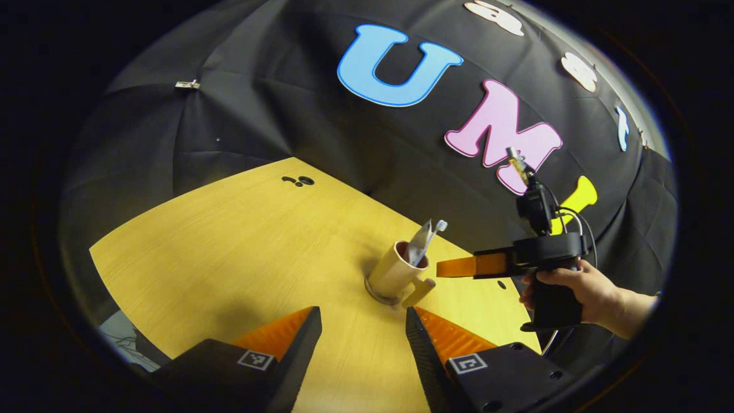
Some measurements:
- deeper of the spot at pixel (226,187) and the coaster at (376,296): spot at pixel (226,187)
- d(the spot at pixel (487,331), the coaster at (376,296)) (mm): 328
- depth at the spot at pixel (358,218) (mm): 589
- more remote of the spot at pixel (338,120) and the spot at pixel (366,357): spot at pixel (338,120)
- depth at the spot at pixel (487,331) (mm): 358
